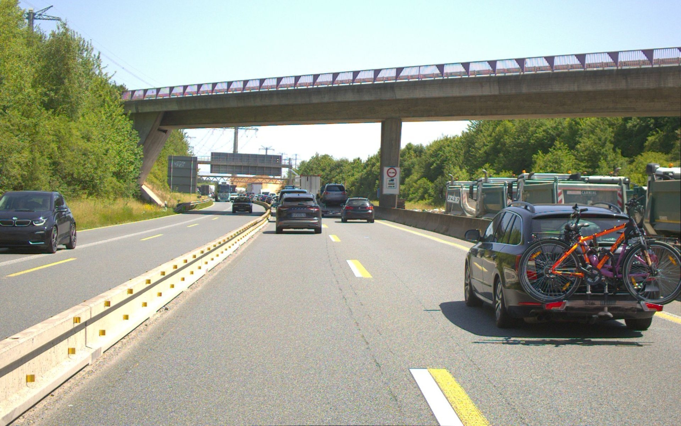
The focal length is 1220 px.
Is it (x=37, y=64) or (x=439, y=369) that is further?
(x=37, y=64)

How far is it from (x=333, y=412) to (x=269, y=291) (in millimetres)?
10224

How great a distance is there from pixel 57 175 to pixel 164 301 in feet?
145

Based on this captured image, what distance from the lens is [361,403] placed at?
8.99m

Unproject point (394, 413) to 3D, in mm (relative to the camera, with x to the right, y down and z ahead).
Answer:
(395, 1424, 8509)

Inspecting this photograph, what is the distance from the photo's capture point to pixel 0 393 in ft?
25.1

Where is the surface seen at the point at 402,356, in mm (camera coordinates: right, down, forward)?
(606, 1388, 11466)

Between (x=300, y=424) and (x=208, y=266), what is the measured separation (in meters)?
13.8

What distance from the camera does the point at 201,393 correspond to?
9.29 m

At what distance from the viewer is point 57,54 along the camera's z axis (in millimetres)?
69449

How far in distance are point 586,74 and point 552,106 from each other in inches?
286

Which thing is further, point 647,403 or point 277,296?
point 277,296

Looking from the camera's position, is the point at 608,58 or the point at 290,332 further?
the point at 608,58

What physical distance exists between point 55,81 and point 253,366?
63006 mm

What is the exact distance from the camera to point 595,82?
69840 mm

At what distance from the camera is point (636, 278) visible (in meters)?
12.1

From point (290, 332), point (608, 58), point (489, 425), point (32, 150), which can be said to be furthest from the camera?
point (608, 58)

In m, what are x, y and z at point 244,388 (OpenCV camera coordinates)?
(-0.73, 1.40, 9.55)

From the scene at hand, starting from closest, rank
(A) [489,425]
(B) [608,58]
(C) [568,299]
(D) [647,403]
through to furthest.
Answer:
1. (A) [489,425]
2. (D) [647,403]
3. (C) [568,299]
4. (B) [608,58]

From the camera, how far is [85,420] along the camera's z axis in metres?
8.20

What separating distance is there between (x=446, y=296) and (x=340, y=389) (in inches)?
353

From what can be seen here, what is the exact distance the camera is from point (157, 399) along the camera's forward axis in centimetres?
904

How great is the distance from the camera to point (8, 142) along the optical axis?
156ft
